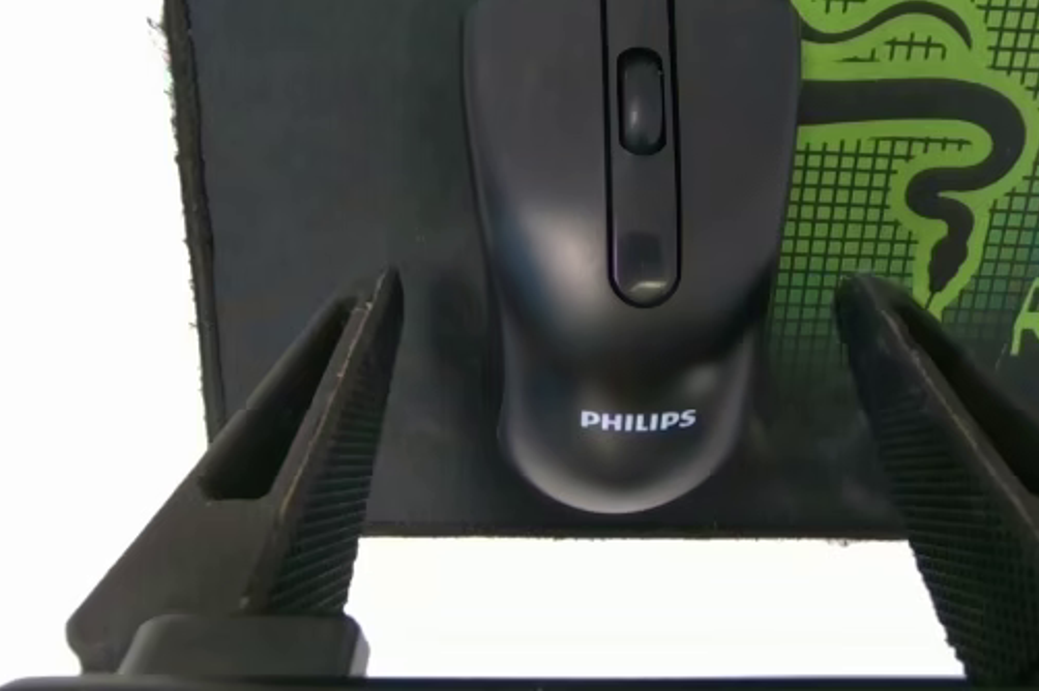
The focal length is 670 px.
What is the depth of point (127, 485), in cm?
15.3
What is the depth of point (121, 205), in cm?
13.5
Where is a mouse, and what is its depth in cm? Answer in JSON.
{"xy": [630, 58], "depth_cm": 10.0}
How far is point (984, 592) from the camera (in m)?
0.077
